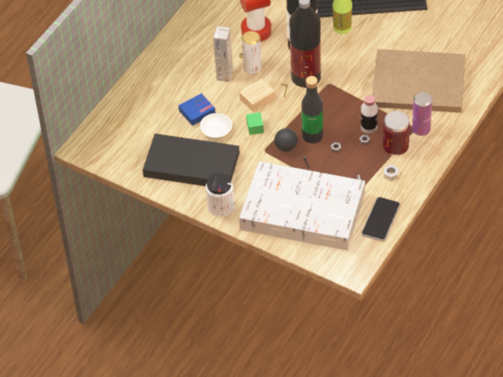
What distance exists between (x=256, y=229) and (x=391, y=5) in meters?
0.932

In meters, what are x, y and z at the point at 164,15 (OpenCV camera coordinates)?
(-0.259, -0.516, 5.396)

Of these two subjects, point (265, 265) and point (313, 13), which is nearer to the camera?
point (313, 13)

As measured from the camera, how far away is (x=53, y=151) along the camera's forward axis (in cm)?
510.9

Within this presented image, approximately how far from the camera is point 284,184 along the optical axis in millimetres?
4950

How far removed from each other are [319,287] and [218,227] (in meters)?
0.947

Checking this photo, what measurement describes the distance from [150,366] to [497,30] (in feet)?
4.878

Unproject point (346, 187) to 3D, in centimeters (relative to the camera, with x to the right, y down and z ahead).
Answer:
(26.0, -0.3, 493.5)

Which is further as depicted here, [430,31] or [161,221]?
[161,221]

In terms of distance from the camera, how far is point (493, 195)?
19.734 ft

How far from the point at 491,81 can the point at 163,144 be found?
969mm

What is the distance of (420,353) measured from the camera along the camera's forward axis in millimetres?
5630

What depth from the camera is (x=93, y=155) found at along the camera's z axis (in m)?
5.111

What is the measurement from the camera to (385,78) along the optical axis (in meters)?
5.222

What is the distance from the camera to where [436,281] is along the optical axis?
5801 mm

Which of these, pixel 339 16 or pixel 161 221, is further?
pixel 161 221

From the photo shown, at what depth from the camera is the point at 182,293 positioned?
581.0 centimetres
